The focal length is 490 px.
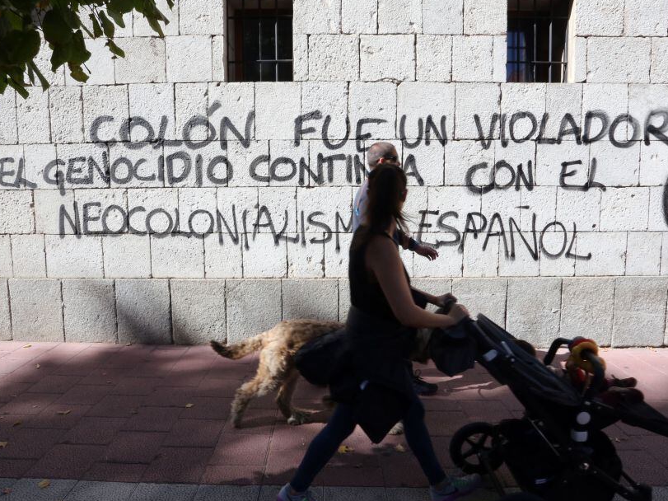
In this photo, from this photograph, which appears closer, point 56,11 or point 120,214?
point 56,11

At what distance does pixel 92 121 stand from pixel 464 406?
467 cm

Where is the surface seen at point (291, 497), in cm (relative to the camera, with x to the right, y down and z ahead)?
(-21, 125, 253)

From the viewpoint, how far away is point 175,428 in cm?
355

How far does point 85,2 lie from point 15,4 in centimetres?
52

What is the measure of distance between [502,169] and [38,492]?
15.6 feet

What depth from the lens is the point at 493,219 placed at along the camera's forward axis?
5.27 meters

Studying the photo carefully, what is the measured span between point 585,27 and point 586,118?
0.94 meters

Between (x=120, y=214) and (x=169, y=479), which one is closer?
(x=169, y=479)

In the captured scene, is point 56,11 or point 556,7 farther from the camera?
point 556,7

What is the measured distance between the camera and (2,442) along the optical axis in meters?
3.33

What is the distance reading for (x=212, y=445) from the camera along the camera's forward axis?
3.31 meters

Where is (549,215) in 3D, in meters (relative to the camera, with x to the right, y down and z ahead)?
(2.31, -0.38, 5.24)

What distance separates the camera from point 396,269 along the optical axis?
2.29 meters

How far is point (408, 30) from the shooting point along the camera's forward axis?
5.08 meters

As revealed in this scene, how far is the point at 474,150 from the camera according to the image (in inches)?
205

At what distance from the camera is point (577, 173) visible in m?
5.19

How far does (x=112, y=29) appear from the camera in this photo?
2469 mm

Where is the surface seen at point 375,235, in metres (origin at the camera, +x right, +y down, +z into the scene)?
(0.20, -0.07, 2.33)

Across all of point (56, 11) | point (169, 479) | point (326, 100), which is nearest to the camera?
point (56, 11)

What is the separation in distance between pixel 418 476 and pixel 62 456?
2.23m

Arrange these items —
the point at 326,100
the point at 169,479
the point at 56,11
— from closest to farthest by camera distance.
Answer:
the point at 56,11 → the point at 169,479 → the point at 326,100

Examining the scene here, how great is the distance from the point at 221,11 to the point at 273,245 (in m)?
2.50
